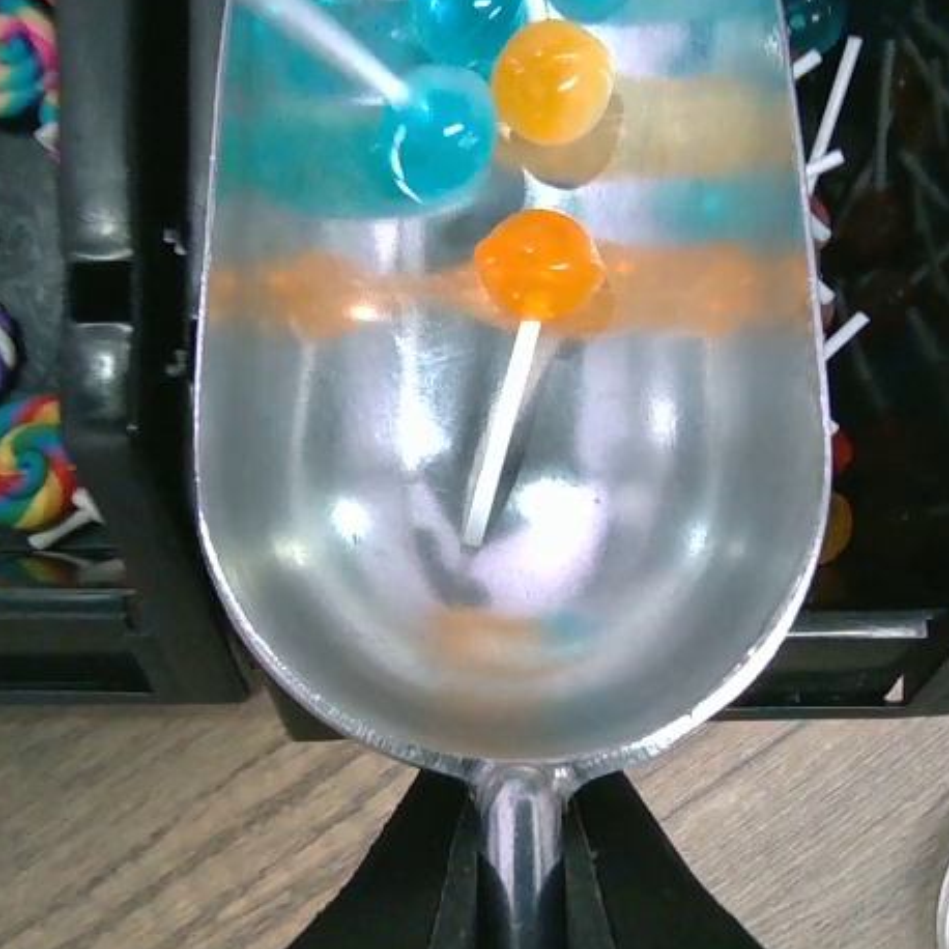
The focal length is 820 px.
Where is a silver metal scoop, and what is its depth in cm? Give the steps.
Location: (541, 657)
Edges: (199, 505), (827, 447)
Apparent span = sqrt((827 - 199)^2 + (505 - 447)^2) = 631 px
True span ≈ 6.0 cm
Distance from the camera = focal length * true span / apparent span = 820 * 6.0 / 631 = 7.8 cm
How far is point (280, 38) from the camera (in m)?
0.088
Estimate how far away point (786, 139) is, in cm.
8.8
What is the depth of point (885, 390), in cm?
15.0
